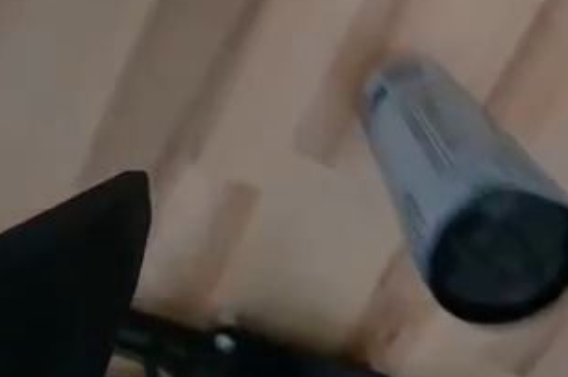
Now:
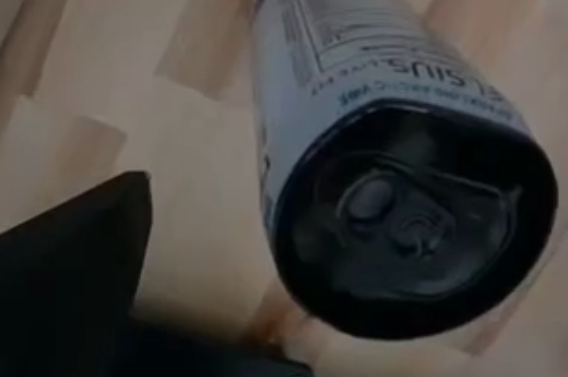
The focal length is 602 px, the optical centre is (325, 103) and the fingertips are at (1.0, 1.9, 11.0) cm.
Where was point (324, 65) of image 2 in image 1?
[452, 161]
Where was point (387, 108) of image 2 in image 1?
[497, 190]
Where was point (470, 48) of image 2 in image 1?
[519, 130]
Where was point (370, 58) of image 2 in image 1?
[481, 158]
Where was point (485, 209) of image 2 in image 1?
[546, 250]
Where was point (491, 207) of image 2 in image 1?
[549, 249]
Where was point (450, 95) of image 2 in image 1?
[529, 182]
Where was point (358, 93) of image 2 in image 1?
[477, 179]
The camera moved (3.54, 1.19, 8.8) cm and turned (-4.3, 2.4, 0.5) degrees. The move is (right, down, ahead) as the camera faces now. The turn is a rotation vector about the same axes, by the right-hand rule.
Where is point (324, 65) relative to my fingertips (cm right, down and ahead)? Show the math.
Same point in image 1: (452, 161)
Lens distortion: small
Corrected for the turn = (452, 161) rotated by (4.3, -2.4, -0.5) degrees = (426, 114)
Disparity in x = 426 - 324 = 102 px
Pixels from centre = 426 - 325 = 101 px
Depth = (focal length * move right - pixels from centre * move ahead) / disparity = (602 * 3.54 - 101 * 8.8) / 102 = (2131.08 - 888.8) / 102 = 1242.28 / 102 = 12.2 cm
Right of the camera = (x - centre x) * depth / focal length = (324 - 325) * 12.2 / 602 = 0.0 cm
Down from the camera = (y - centre y) * depth / focal length = (65 - 103) * 12.2 / 602 = -0.8 cm
Offset = (right, down, depth) - fingertips = (0.0, -0.8, 12.2) - (1.0, 1.9, 11.0) = (-1.0, -2.7, 1.2) cm
Between the fingers? no
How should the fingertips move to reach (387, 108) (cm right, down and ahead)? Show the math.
Same point in image 1: (497, 190)
Lens distortion: small
Corrected for the turn = (497, 190) rotated by (4.3, -2.4, -0.5) degrees = (469, 142)
Disparity in x = 469 - 387 = 82 px
Pixels from centre = 469 - 325 = 144 px
Depth = (focal length * move right - pixels from centre * move ahead) / disparity = (602 * 3.54 - 144 * 8.8) / 82 = (2131.08 - 1267.2) / 82 = 863.88 / 82 = 10.5 cm
Right of the camera = (x - centre x) * depth / focal length = (387 - 325) * 10.5 / 602 = 1.1 cm
Down from the camera = (y - centre y) * depth / focal length = (108 - 103) * 10.5 / 602 = 0.1 cm
Offset = (right, down, depth) - fingertips = (1.1, 0.1, 10.5) - (1.0, 1.9, 11.0) = (0.1, -1.8, -0.5) cm
Between the fingers? no
